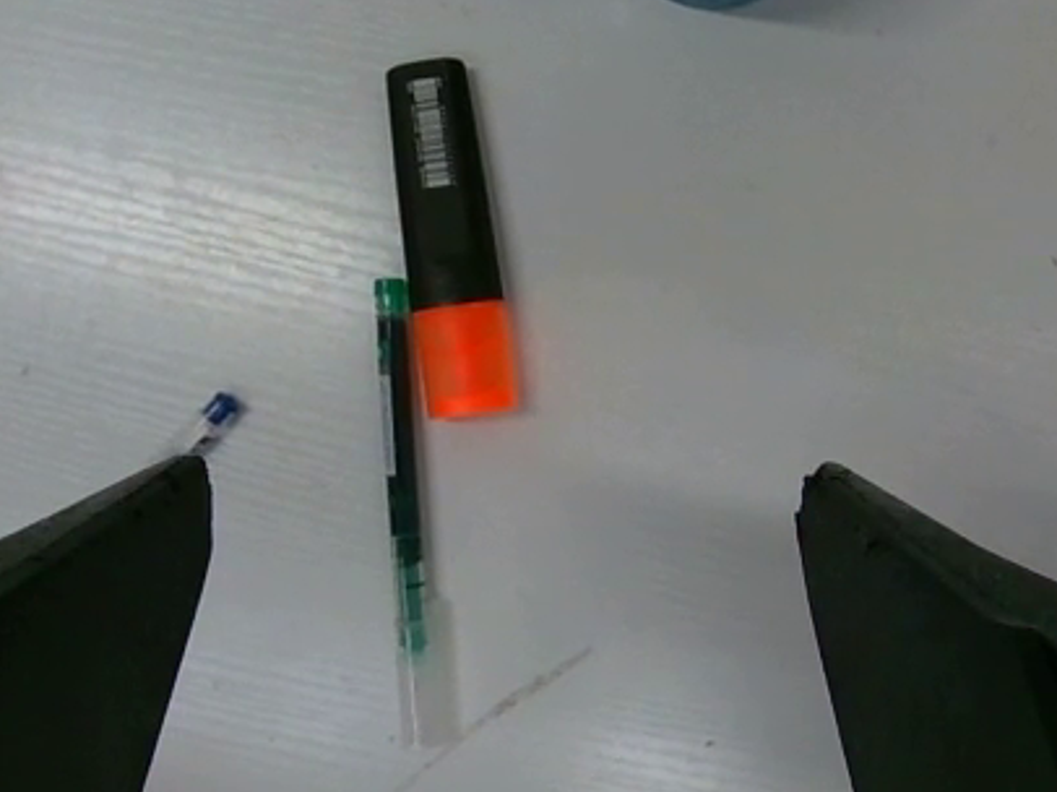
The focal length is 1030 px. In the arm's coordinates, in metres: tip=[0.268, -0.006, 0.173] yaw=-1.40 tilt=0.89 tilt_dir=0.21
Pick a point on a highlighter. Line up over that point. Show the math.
Highlighter: at (451, 233)
Going straight down, the gripper lands at: (551, 426)
Offset right in the image ≈ -0.028 m
Offset up in the image ≈ 0.057 m
Image right, in the arm's axes = (cos(yaw), sin(yaw)) = (cos(-1.40), sin(-1.40)) = (0.170, -0.985)
Image up, in the arm's axes = (-sin(yaw), cos(yaw)) = (0.985, 0.170)
Move = offset right * image right + offset up * image up = -0.028 * (0.170, -0.985) + 0.057 * (0.985, 0.170) = (0.051, 0.037) m
New position = tip + move = (0.268, -0.006) + (0.051, 0.037) = (0.319, 0.031) m
Length of the move = sqrt(0.051^2 + 0.037^2) = 0.063 m
Lined up before moving (within 0.02 m)? 0.063 >= 0.02, so no
